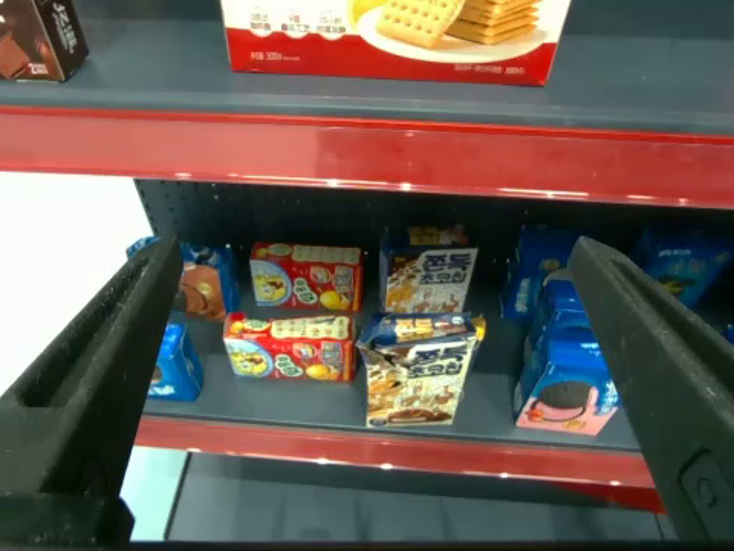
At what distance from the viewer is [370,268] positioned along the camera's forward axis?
29.41 inches

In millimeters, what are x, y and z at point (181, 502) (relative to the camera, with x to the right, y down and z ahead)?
(-340, 416, 903)

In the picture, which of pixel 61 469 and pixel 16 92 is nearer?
pixel 61 469

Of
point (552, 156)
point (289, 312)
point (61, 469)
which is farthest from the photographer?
point (289, 312)

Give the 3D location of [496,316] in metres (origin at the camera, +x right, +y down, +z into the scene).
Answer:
(0.177, 0.056, 0.707)

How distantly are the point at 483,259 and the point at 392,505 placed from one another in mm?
485

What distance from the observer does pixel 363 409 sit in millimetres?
608

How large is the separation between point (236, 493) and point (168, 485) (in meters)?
0.136

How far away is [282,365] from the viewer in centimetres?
60.3

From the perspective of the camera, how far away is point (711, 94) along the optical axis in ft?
1.021

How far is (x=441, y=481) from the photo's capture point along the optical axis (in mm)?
945

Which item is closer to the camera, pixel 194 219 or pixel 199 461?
pixel 194 219

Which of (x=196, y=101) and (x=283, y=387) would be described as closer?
(x=196, y=101)

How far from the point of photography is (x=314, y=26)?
290mm

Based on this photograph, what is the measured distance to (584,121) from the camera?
0.283 m

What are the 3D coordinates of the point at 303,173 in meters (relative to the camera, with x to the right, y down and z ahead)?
(-0.036, -0.058, 0.292)

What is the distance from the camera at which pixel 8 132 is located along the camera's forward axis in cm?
29.4

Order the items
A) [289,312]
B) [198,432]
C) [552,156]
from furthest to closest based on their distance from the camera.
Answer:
[289,312], [198,432], [552,156]

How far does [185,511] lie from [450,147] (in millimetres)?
873

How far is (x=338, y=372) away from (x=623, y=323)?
0.522m

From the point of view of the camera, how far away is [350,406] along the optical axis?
1.998 ft

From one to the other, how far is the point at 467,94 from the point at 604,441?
1.533 feet

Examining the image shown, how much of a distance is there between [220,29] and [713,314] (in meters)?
0.718
